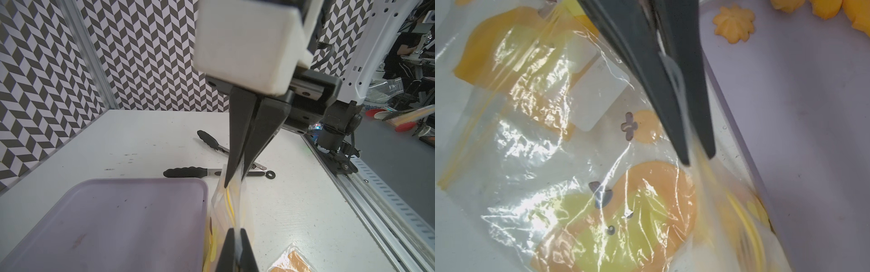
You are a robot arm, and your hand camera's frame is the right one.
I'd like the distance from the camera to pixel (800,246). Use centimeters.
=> approx. 22.9 centimeters
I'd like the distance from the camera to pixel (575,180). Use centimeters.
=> approx. 27.9 centimeters
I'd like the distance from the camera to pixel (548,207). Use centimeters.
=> approx. 27.8 centimeters
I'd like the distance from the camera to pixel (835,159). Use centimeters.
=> approx. 24.4 centimeters
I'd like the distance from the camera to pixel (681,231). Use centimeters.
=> approx. 25.2 centimeters
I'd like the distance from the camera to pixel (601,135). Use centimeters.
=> approx. 28.2 centimeters
